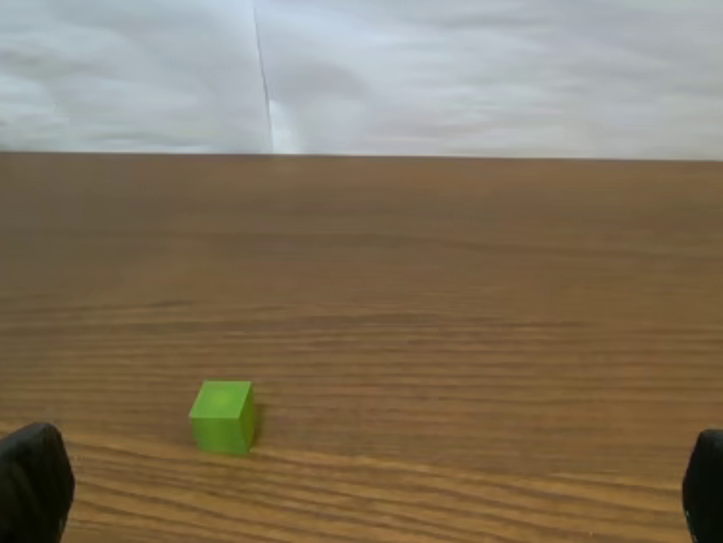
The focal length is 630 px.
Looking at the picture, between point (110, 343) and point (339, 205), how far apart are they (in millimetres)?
234

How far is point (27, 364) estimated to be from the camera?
404 mm

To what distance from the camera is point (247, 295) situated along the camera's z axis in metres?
0.457

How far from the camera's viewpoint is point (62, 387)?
38.4 centimetres

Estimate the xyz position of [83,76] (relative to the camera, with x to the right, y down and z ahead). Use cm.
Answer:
(-29.3, -20.6, 66.7)

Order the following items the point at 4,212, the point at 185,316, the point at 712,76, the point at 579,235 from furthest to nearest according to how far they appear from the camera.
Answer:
the point at 4,212 → the point at 712,76 → the point at 579,235 → the point at 185,316

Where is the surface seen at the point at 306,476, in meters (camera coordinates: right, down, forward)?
(-0.027, 0.102, 0.315)

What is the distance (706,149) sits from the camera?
59.2 cm

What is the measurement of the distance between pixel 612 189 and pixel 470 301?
21.8 cm

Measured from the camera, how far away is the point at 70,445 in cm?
34.2

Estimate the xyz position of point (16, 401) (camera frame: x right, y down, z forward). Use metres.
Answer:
(-0.204, 0.077, 0.375)

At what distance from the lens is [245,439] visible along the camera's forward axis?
0.327m

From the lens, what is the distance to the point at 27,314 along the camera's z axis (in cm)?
45.3

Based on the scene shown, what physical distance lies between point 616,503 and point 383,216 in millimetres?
314

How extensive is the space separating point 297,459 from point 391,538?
6.7 centimetres

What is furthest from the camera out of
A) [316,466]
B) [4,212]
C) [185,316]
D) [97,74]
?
[97,74]

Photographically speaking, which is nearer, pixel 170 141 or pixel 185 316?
pixel 185 316

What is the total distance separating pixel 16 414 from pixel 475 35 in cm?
47.3

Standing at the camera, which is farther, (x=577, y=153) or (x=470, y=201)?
(x=577, y=153)

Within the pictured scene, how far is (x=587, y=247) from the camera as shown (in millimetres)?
481

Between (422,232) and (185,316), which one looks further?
(422,232)

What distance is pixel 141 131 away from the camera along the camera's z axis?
2.272 ft

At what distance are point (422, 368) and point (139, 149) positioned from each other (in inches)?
18.62
